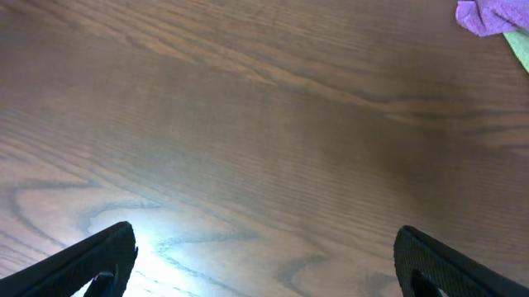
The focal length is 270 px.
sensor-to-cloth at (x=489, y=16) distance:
33.4 cm
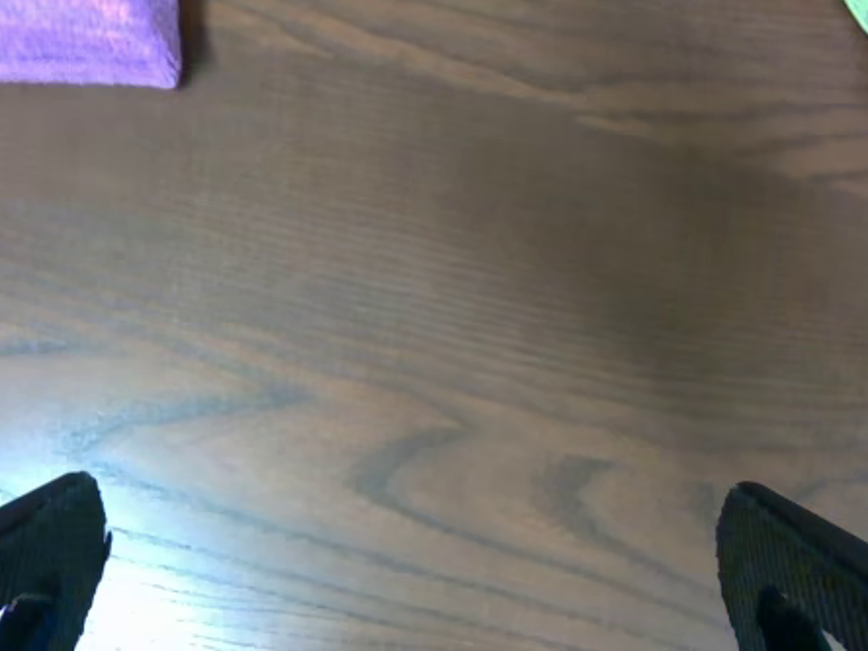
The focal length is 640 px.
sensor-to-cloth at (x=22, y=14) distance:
30.2 cm
